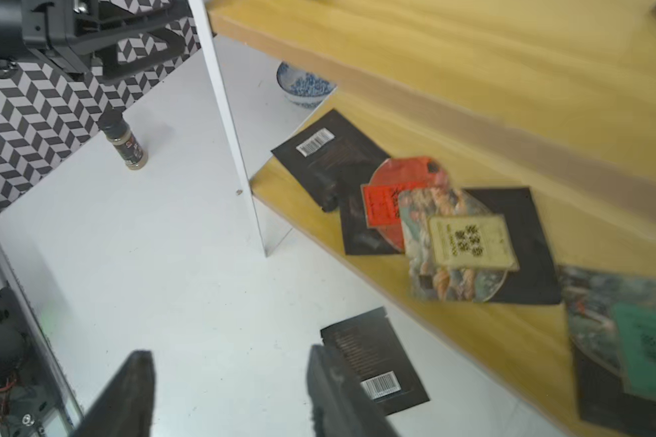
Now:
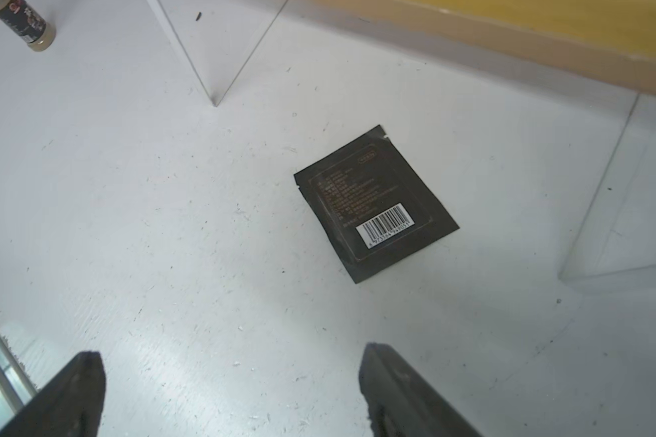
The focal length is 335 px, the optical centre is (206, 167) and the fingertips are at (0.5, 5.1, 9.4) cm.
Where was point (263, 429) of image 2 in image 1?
out of view
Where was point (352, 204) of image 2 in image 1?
[359, 363]
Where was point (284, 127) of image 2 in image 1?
[315, 288]
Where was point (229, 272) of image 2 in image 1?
[264, 394]
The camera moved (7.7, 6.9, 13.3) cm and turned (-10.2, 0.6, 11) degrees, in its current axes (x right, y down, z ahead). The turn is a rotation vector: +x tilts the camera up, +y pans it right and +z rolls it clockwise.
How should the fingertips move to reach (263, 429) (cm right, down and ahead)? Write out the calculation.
Match in image 1: out of view, so can't triangulate
Depth by eye ≈ 21.7 cm
Right of the camera ≈ 3.6 cm
Down from the camera ≈ 15.9 cm
From the fingertips = (right, down, depth) − fingertips = (3.6, 15.9, 21.7) − (0.5, 5.1, 9.4) = (3.1, 10.8, 12.3) cm
Between the fingers? no
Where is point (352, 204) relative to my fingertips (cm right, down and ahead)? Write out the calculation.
Match in image 1: (359, 363)
Lens distortion: small, but non-square pixels can throw off triangulation
Depth by eye ≈ 25.0 cm
Right of the camera ≈ 10.8 cm
Down from the camera ≈ 2.5 cm
From the fingertips = (right, down, depth) − fingertips = (10.8, 2.5, 25.0) − (0.5, 5.1, 9.4) = (10.3, -2.6, 15.6) cm
Between the fingers? no
